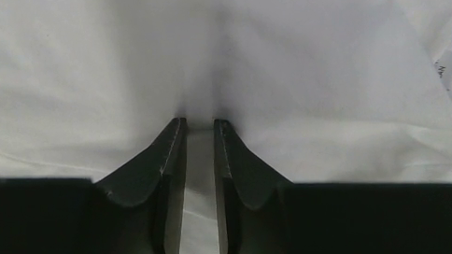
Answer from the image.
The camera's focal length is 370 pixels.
How far apart are the fingertips and the small label?
=> 97 millimeters
Looking at the image, does the white cloth @ <91, 1> sit to the right of the end effector?
=> no
How much farther forward along the tool axis is the white cloth @ <91, 1> than the fingertips?
=> 27 millimeters
